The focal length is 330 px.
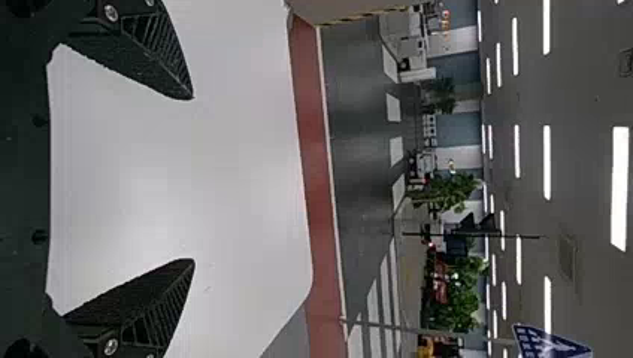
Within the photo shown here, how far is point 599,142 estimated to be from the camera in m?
3.631

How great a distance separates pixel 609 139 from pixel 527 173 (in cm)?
356.9

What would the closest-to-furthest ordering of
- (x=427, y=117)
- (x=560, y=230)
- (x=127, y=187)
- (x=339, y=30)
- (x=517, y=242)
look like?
(x=127, y=187)
(x=339, y=30)
(x=560, y=230)
(x=517, y=242)
(x=427, y=117)

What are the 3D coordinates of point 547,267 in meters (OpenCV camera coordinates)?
(3.971, 1.587, 5.648)

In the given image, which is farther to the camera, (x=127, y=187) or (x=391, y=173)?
(x=391, y=173)

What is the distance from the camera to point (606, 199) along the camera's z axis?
350.6cm

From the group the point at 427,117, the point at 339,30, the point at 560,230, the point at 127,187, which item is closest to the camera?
the point at 127,187

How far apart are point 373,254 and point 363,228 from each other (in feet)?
2.214

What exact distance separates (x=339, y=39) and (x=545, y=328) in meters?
6.120

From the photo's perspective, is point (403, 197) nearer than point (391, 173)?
No

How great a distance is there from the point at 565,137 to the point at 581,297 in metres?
2.203

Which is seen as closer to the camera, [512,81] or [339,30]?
[339,30]

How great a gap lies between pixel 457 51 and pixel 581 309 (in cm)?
1088.8

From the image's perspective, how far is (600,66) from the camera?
353.5 centimetres

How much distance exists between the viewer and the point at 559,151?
15.987ft

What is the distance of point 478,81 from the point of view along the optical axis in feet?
41.425

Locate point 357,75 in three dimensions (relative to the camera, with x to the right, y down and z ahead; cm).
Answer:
(49.0, -139.0, 439.2)

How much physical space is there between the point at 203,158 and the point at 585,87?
5.010m

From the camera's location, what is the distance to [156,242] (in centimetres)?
29.6

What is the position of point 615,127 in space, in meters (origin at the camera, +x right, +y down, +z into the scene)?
(2.955, -0.504, 3.226)

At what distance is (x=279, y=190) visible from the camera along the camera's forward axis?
0.507 metres

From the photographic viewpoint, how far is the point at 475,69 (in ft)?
41.352

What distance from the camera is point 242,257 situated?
1.352 feet
